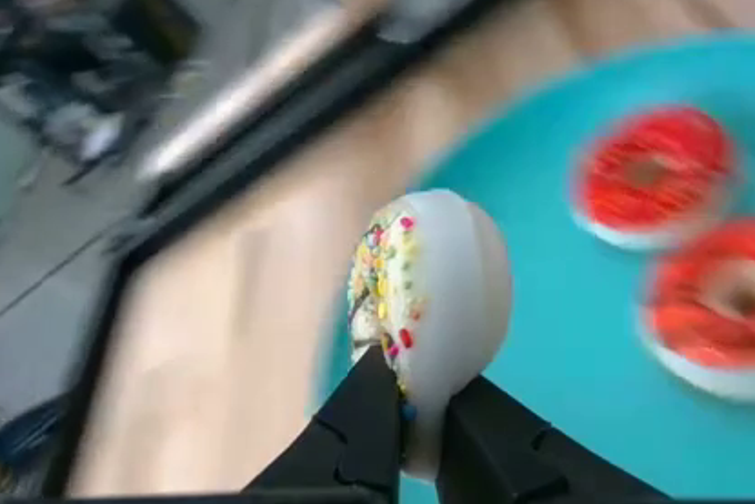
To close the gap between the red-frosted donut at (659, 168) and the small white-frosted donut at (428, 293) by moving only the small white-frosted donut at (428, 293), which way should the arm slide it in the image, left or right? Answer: right
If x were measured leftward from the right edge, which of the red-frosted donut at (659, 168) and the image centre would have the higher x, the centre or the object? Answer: the centre
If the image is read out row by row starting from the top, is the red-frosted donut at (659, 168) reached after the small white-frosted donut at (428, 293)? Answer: no
